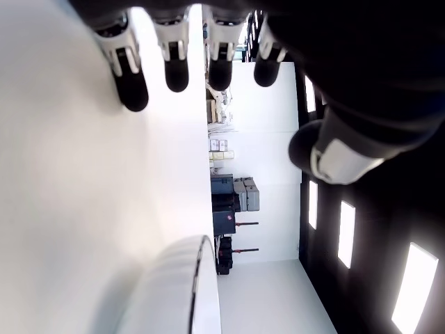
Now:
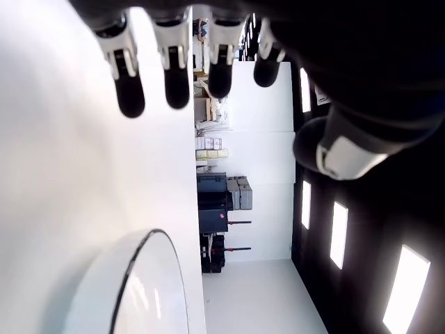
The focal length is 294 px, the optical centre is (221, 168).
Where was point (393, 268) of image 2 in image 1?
[401, 266]
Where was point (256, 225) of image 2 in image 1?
[264, 226]
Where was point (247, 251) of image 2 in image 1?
[255, 252]
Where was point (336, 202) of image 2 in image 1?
[343, 202]
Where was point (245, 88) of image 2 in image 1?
[249, 89]
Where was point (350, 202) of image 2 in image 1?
[357, 201]
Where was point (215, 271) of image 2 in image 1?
[223, 272]
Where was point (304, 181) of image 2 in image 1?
[311, 181]
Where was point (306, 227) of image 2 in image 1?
[314, 227]
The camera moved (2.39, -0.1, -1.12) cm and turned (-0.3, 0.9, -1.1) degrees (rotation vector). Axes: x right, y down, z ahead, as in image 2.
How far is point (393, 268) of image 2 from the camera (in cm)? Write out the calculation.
Match in image 1: (401, 266)
Lens distortion: too large to triangulate
Depth by eye ≈ 224.4 cm
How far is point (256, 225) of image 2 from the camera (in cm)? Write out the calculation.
Match in image 1: (264, 226)
Lens distortion: small
With the camera's turn undone = (264, 226) rotated by (0.3, -0.9, 1.1) degrees = (258, 225)
Shift in x = 258 - 256 = 2 px, too small to triangulate
Depth by eye ≈ 457.3 cm
